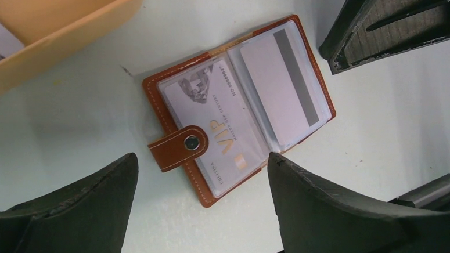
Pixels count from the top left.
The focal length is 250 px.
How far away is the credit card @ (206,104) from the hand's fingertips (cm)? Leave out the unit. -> 5.0
